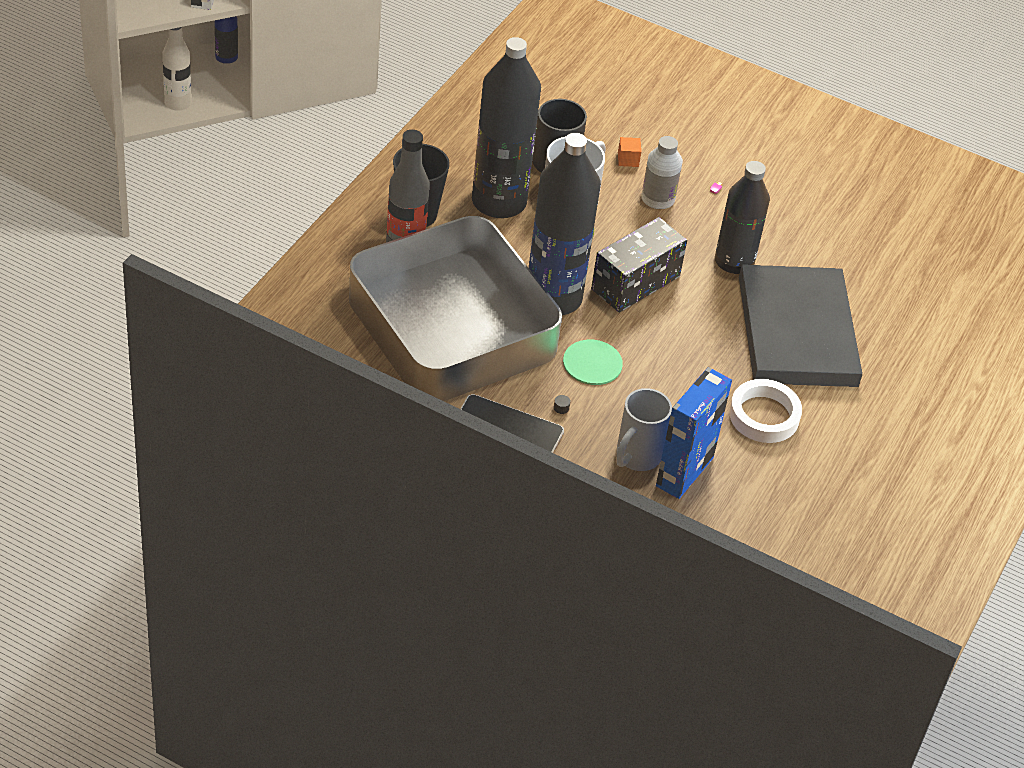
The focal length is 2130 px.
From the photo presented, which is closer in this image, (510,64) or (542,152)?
(510,64)

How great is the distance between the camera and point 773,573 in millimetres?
2555

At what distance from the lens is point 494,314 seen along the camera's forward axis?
10.478ft

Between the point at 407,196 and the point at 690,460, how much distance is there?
594 mm

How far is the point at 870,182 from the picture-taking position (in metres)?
3.473

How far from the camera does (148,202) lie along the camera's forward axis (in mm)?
4596

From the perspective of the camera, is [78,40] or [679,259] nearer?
[679,259]

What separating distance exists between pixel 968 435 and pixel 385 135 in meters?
2.042

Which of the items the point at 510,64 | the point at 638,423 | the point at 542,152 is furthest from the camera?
the point at 542,152

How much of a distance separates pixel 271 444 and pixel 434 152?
61.2cm

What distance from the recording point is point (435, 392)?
10.015 ft

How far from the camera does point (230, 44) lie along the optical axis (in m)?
4.863

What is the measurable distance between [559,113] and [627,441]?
701 mm

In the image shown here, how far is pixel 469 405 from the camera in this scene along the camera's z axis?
3.060 metres

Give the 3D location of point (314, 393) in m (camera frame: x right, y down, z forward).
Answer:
(-0.257, 0.012, 2.782)

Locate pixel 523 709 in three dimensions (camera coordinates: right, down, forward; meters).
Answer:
(0.016, 0.460, 3.017)

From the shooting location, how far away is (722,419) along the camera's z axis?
9.775ft
